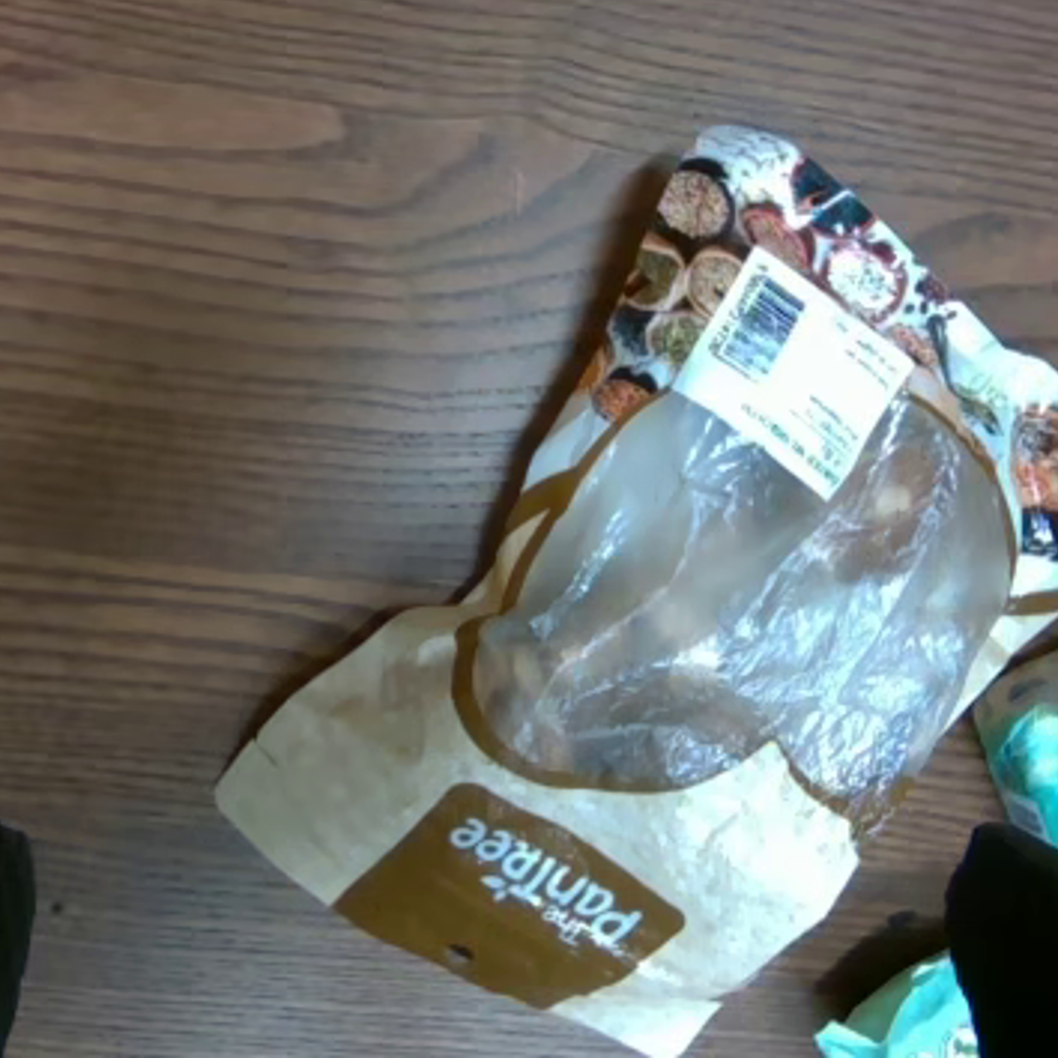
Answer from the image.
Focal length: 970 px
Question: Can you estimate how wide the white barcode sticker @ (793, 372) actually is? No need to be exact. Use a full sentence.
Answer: The white barcode sticker @ (793, 372) has a width of 5 centimeters.

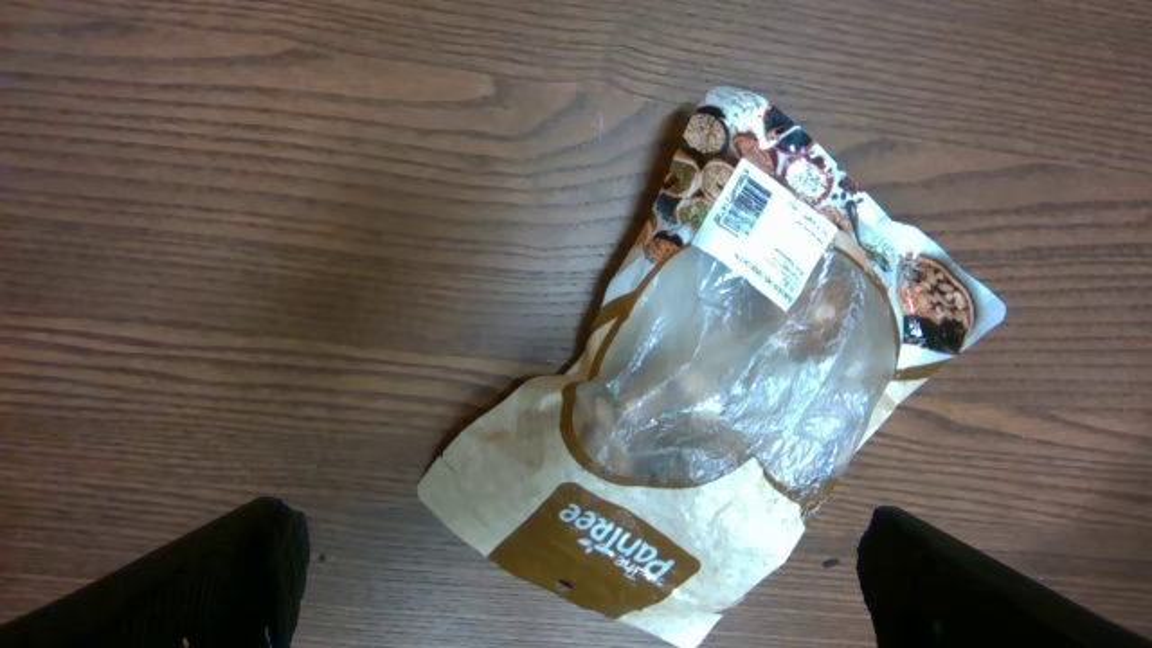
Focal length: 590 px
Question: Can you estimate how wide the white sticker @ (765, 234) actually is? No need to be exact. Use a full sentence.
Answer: The white sticker @ (765, 234) has a width of 4 centimeters.

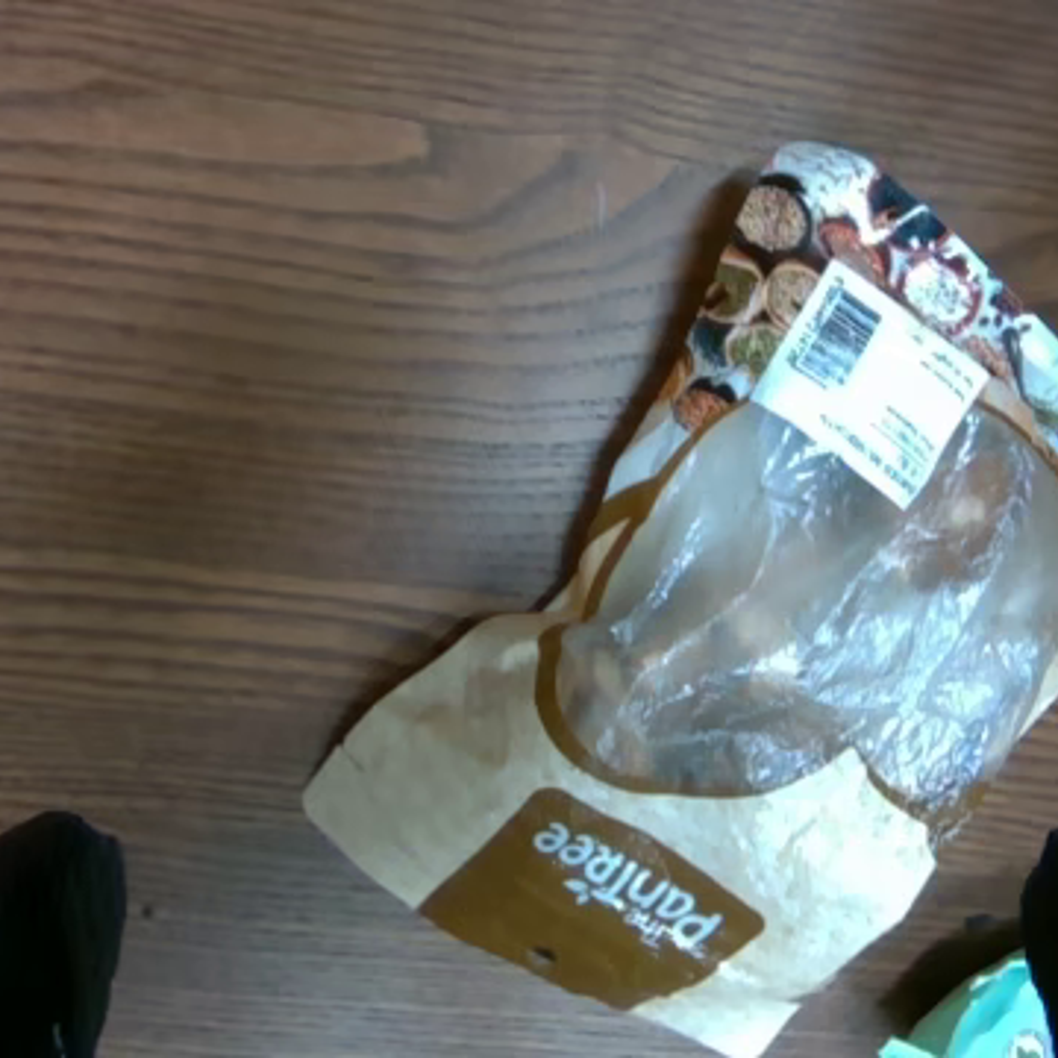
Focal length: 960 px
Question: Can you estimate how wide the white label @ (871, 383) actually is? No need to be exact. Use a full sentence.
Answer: The white label @ (871, 383) has a width of 4 centimeters.

